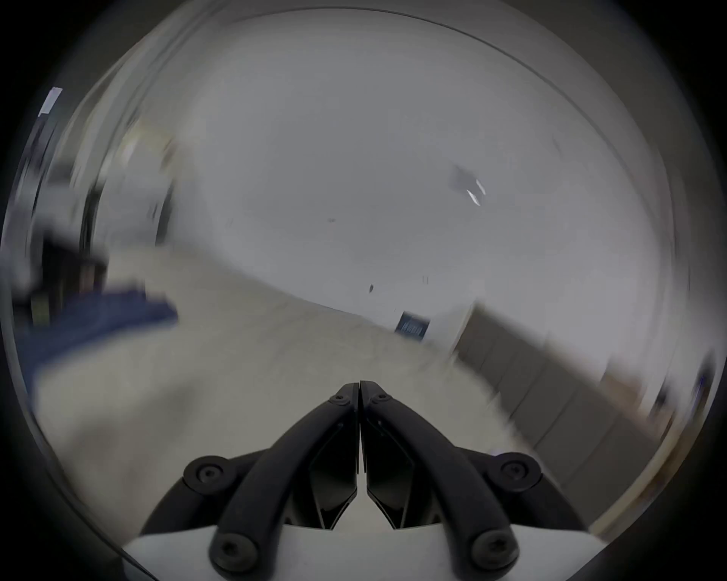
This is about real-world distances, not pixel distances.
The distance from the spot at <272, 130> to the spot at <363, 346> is 1.399 m.
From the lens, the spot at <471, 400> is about 0.656 m away.
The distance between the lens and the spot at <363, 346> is 0.826 m.
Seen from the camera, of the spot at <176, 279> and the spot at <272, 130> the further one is the spot at <272, 130>.
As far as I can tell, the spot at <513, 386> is 0.593 m from the camera.
